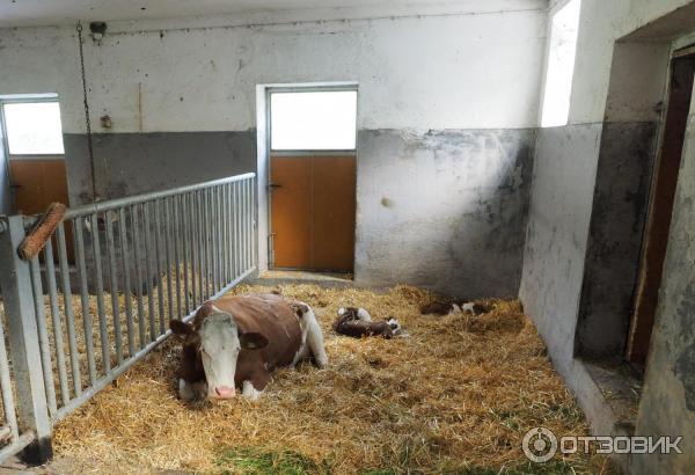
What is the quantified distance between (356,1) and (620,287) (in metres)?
3.41

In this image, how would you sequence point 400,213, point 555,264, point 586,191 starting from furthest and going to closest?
point 400,213 → point 555,264 → point 586,191

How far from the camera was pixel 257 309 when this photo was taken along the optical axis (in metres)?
3.22

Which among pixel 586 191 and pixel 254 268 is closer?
pixel 586 191

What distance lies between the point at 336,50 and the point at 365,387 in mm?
3372

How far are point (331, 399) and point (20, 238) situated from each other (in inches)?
73.8

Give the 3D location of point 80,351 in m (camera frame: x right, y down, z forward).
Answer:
(-2.03, 0.87, 3.45)

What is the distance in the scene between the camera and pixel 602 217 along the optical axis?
2631 millimetres

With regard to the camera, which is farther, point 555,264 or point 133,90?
point 133,90

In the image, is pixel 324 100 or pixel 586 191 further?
pixel 324 100

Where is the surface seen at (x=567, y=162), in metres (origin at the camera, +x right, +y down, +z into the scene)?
(1.58, -0.54, 3.26)

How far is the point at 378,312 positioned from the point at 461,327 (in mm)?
843

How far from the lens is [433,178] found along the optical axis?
186 inches

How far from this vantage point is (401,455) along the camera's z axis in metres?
2.28

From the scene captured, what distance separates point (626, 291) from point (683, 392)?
1.27 meters

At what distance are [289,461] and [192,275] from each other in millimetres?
1692

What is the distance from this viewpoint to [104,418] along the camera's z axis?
247cm

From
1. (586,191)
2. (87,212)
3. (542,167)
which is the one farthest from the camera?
(542,167)

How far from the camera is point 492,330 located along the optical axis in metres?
4.07

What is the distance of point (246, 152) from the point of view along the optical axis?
197 inches

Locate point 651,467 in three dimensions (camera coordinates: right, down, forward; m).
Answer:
(1.18, 0.89, 1.76)

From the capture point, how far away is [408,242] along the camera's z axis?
4.89 meters

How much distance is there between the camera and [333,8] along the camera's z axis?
456cm
